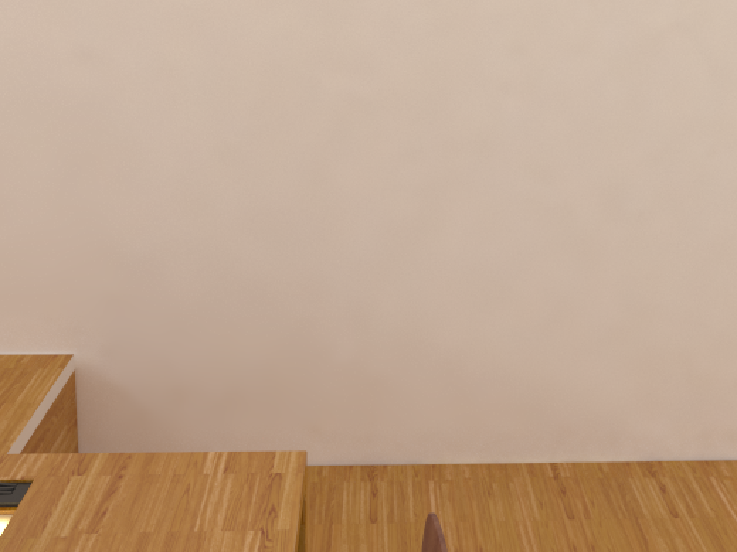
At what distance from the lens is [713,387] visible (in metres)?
3.98

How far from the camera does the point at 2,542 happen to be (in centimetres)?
233

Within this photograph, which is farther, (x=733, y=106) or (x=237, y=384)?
(x=237, y=384)

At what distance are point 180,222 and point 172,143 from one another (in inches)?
9.5

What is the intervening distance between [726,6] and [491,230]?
98cm

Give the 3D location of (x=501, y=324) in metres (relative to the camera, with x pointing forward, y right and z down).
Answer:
(3.92, 0.41, 0.15)

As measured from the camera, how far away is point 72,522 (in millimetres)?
2397

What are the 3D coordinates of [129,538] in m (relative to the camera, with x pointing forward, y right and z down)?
(2.34, -0.42, 0.47)

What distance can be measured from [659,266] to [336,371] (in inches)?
41.7

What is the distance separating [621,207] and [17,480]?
2009mm

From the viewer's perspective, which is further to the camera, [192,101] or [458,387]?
[458,387]

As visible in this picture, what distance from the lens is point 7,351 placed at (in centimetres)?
395

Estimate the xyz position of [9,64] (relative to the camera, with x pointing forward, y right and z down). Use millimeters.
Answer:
(3708, -1025, -612)

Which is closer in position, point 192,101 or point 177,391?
point 192,101

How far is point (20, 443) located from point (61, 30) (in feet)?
3.85

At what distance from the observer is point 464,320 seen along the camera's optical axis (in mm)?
3922

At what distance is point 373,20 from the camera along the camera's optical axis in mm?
3662

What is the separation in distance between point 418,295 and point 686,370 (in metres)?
0.90

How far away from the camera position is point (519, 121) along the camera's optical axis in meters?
3.74

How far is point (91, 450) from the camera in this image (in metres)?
4.05

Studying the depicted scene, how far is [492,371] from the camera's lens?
3.97 metres
